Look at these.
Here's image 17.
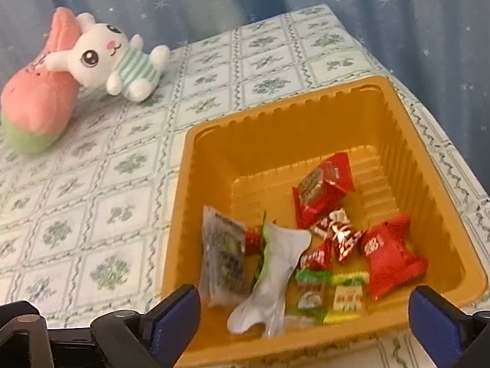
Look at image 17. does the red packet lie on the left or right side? right
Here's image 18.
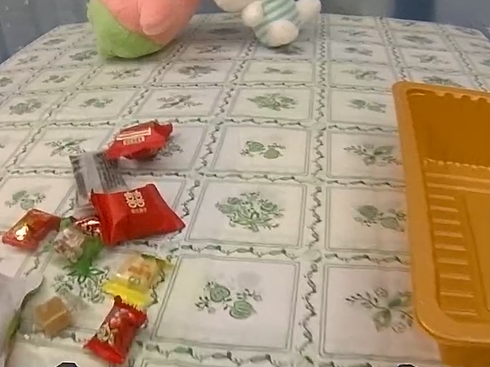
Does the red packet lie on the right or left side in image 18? left
